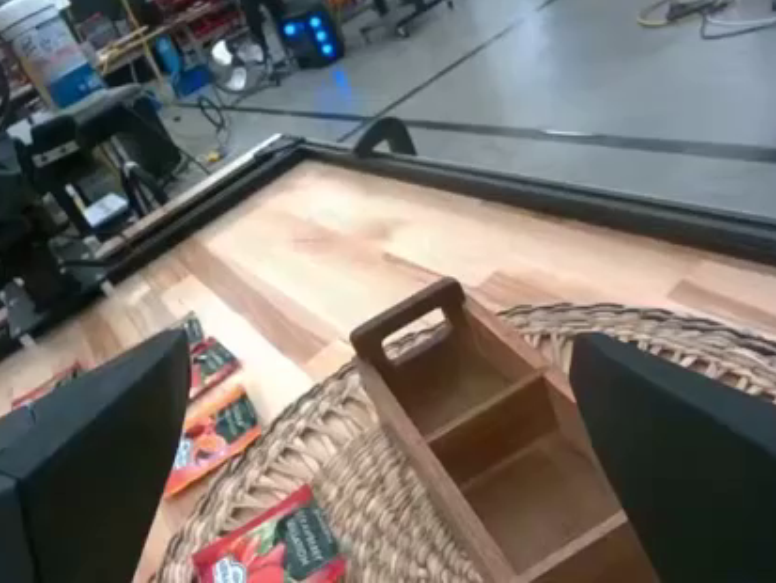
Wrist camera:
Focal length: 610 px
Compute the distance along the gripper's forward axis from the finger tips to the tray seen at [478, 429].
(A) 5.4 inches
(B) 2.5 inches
A
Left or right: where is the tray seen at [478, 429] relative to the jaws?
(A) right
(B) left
A
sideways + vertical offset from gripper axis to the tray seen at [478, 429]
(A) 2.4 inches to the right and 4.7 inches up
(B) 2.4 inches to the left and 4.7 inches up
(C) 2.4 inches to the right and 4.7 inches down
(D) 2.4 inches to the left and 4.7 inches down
C
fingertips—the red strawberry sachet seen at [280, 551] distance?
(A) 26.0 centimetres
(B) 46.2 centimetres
A
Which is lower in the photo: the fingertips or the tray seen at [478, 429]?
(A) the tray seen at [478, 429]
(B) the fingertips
A
